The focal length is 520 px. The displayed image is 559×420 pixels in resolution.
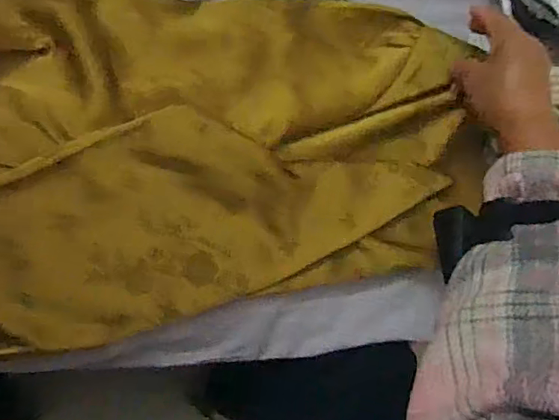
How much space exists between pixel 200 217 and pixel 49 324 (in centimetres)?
17.3

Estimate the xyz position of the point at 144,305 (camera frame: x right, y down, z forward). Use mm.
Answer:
(-132, 92, 490)

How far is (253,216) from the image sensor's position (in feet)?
1.595

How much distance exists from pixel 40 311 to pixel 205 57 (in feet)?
0.934

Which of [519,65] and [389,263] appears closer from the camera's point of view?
[519,65]

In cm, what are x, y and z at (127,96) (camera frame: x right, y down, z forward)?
(-14.3, -10.5, 46.9)

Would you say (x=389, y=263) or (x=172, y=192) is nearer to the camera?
(x=172, y=192)

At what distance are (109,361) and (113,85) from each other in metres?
0.275

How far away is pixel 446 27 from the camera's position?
0.556 m

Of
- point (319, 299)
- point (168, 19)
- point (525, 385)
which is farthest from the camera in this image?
point (319, 299)

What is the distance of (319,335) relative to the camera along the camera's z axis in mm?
556

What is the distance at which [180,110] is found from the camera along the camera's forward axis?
1.481 feet

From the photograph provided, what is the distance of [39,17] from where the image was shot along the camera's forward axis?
0.450 meters

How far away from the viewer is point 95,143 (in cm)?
45.1

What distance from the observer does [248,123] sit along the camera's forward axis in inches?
19.07

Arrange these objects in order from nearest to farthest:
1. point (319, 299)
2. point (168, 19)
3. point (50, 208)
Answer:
1. point (50, 208)
2. point (168, 19)
3. point (319, 299)

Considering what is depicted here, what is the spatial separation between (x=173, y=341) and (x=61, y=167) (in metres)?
0.205

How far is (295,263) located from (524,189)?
0.689ft

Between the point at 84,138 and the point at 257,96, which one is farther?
the point at 257,96

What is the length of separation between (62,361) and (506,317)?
396mm

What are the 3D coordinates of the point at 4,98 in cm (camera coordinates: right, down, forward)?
(-24.2, -9.7, 43.1)

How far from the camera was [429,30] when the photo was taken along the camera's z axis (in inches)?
21.40

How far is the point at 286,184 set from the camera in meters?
0.478
